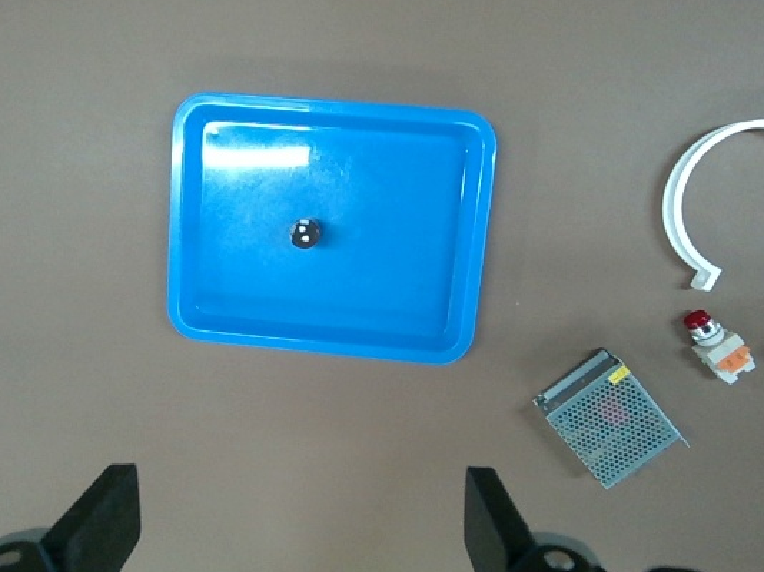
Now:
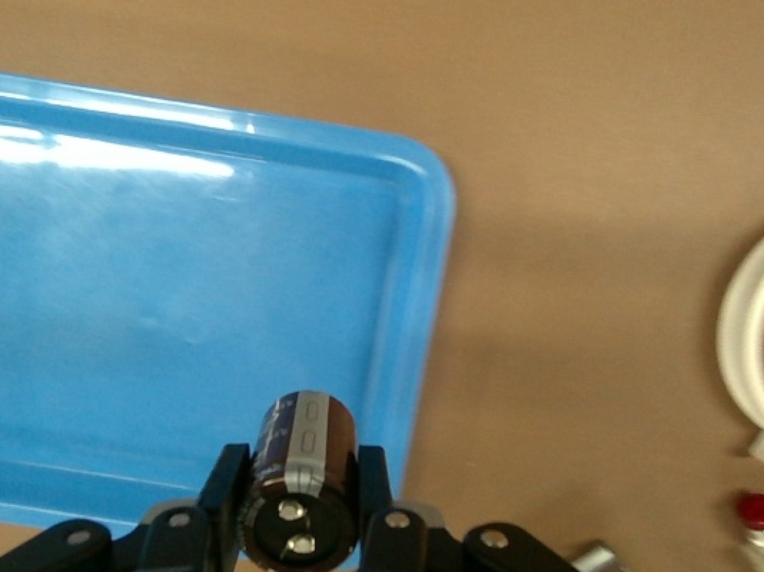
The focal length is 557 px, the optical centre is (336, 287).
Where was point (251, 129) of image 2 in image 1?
[378, 113]
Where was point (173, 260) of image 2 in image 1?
[338, 192]
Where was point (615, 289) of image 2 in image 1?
[596, 190]
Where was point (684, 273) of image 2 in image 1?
[638, 178]
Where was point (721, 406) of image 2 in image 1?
[670, 258]
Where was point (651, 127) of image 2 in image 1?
[609, 94]
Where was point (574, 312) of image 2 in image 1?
[572, 206]
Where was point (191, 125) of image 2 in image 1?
[351, 114]
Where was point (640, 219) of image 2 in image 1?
[607, 147]
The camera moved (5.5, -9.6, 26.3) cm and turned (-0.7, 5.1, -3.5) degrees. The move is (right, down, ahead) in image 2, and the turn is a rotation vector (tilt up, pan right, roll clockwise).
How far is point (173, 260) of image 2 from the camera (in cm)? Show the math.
Match in image 1: (338, 192)
Lens distortion: small
With the camera's turn undone = (338, 192) rotated by (0.7, -5.1, 3.5) degrees = (294, 183)
Parallax in x = 294 - 173 = 121 px
Pixels from centre = 294 - 336 = -42 px
Depth = (focal length × move right - pixels from centre × move ahead) / parallax = (557 × 5.5 - (-42) × 26.3) / 121 = (3063.5 - (-1104.6)) / 121 = 4168.1 / 121 = 34.4 cm
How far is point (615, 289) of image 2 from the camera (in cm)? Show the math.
Match in image 1: (596, 190)
Lens distortion: small
With the camera's turn undone = (596, 190) rotated by (0.7, -5.1, 3.5) degrees = (544, 201)
Parallax in y = 201 - 289 = -88 px
Pixels from centre = 201 - 287 = -86 px
Depth = (focal length × move down - pixels from centre × move ahead) / parallax = (557 × (-9.6) - (-86) × 26.3) / (-88) = (-5347.2 - (-2261.8)) / (-88) = -3085.4 / (-88) = 35.1 cm
